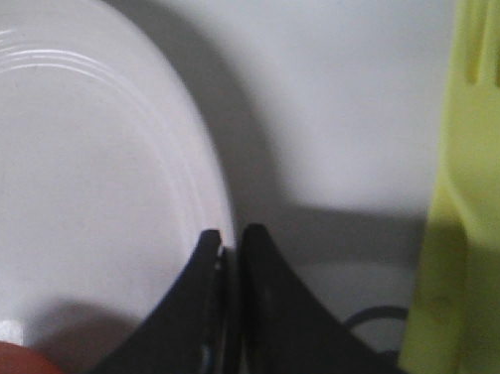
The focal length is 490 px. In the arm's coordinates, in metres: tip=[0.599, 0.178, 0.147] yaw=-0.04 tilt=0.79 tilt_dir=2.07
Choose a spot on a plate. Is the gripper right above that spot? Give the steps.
Plate: at (71, 187)
Where the gripper would land: (242, 265)
Error right in the picture ≈ -0.064 m
Error up in the picture ≈ 0.026 m
Picture right, in the arm's axes = (cos(yaw), sin(yaw)) = (cos(-0.04), sin(-0.04)) = (0.999, -0.040)
Picture up, in the arm's axes = (-sin(yaw), cos(yaw)) = (0.040, 0.999)
Move = error right × picture right + error up × picture up = -0.064 × (0.999, -0.040) + 0.026 × (0.040, 0.999) = (-0.063, 0.029) m
New position = tip + move = (0.599, 0.178) + (-0.063, 0.029) = (0.536, 0.207) m
Length of the move = √((-0.063)² + 0.029²) = 0.069 m
Lined up (within 0.02 m)? 0.069 ≥ 0.02, so no
